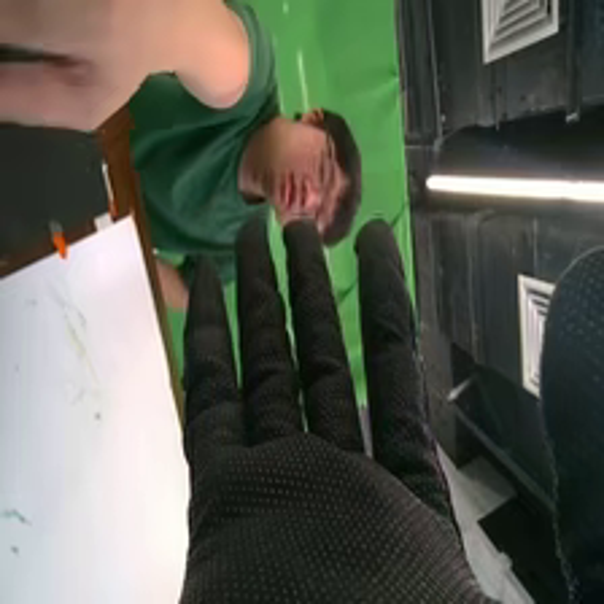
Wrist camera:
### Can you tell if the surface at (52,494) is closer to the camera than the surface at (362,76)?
yes

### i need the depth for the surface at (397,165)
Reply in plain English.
Depth: 166 centimeters.

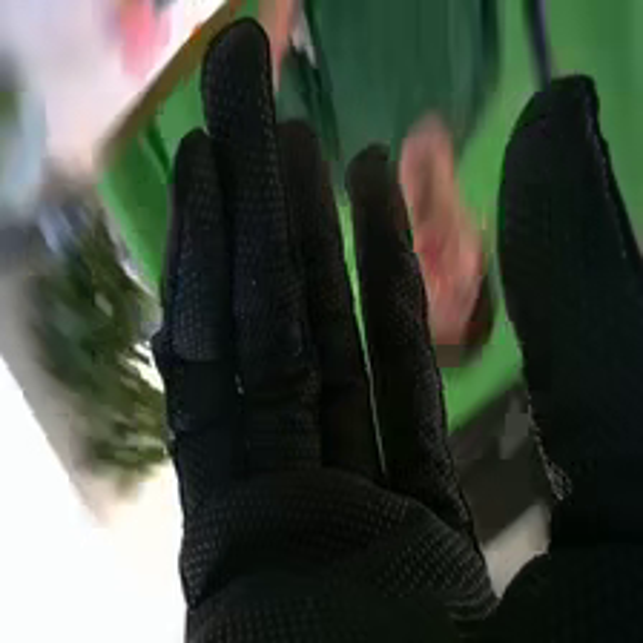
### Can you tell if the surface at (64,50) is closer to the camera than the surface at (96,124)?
yes

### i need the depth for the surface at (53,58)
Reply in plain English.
Depth: 21 centimeters.

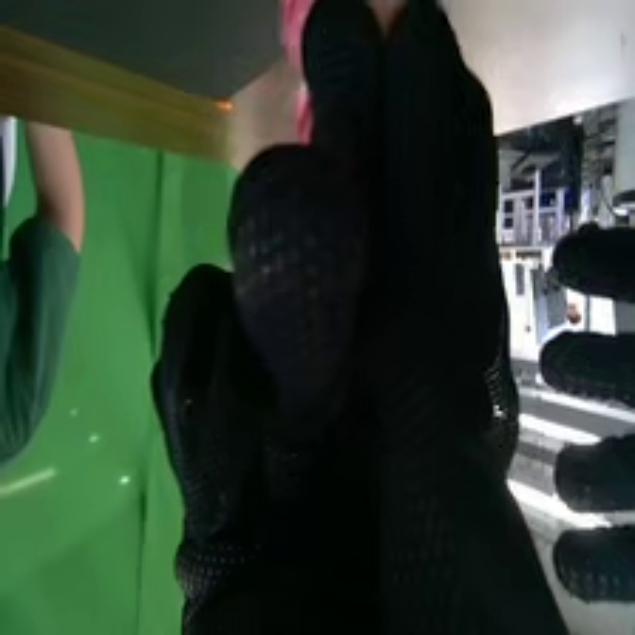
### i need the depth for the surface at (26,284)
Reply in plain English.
Depth: 60 centimeters.

